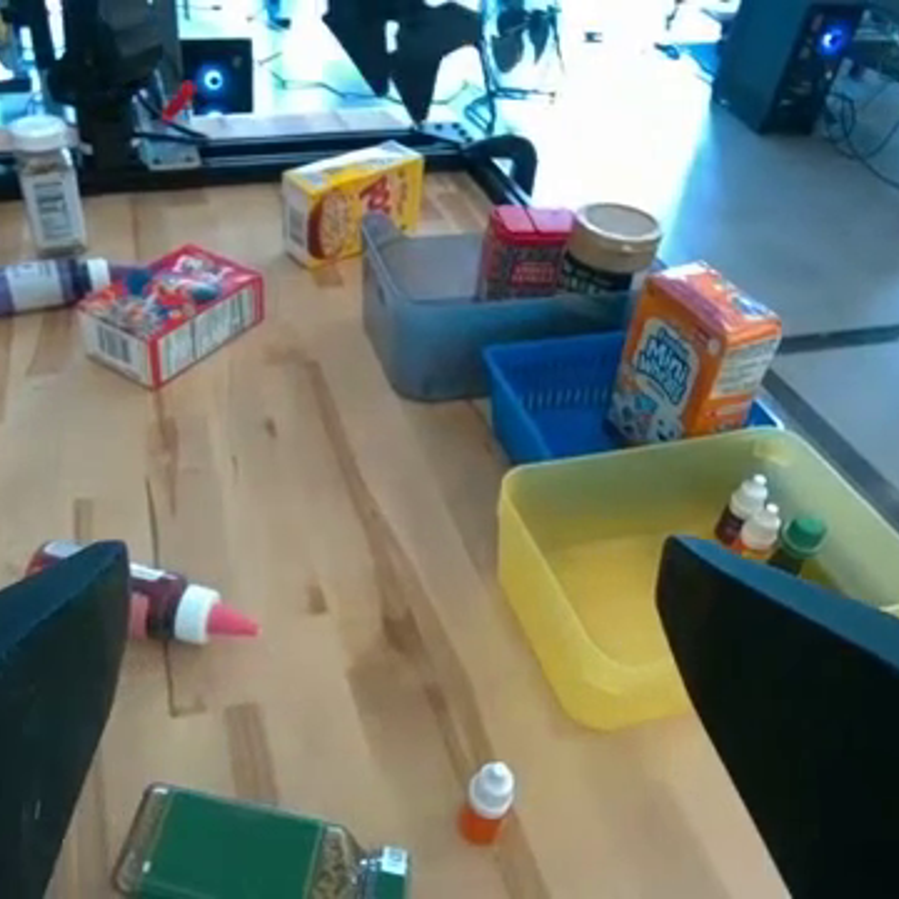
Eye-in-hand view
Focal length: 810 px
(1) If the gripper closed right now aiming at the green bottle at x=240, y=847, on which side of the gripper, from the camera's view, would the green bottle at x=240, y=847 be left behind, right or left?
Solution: left
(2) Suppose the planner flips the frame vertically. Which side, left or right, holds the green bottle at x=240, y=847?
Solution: left
